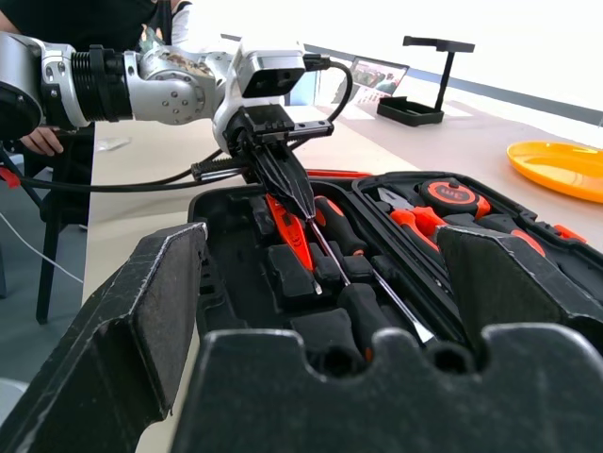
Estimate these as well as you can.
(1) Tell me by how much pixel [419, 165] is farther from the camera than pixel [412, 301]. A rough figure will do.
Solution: 27 cm, approximately.
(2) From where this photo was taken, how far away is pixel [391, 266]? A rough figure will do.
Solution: About 26 cm from the camera.
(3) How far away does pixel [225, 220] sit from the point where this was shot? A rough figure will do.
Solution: Roughly 31 cm from the viewpoint.
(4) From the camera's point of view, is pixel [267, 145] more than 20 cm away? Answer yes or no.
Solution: Yes
